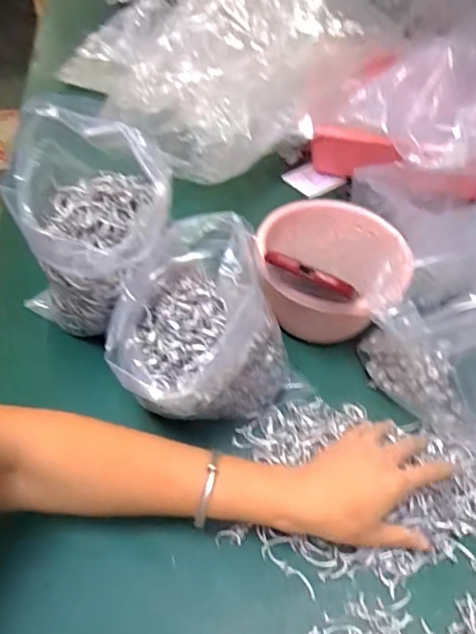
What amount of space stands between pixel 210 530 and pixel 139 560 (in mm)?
61

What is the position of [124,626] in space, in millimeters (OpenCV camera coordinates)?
(-83, 228, 364)

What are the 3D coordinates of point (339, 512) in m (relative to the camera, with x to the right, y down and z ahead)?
(0.072, 0.141, 0.375)

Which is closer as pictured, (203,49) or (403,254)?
(403,254)

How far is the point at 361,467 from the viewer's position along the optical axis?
0.396 meters

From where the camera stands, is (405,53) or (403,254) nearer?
(403,254)

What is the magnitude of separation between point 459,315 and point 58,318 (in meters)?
0.354

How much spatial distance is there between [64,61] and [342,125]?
0.446m

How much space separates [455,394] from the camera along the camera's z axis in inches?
20.98

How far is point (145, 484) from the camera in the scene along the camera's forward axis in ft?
1.182

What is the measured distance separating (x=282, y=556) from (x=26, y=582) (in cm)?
20.0

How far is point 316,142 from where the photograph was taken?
719 mm

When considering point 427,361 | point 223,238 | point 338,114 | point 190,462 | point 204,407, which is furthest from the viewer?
point 338,114

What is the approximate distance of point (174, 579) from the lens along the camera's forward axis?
1.283ft

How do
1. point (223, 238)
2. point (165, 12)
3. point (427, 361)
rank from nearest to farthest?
point (223, 238), point (427, 361), point (165, 12)

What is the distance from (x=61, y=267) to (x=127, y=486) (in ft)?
0.587

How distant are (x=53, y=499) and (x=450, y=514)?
0.320m

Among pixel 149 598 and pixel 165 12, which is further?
pixel 165 12

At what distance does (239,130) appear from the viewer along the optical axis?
2.151 feet

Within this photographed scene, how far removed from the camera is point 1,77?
2044mm

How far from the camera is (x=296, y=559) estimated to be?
414 millimetres

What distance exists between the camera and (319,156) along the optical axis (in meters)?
0.738

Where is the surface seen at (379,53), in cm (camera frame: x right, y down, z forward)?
(17.6, -32.7, 76.0)
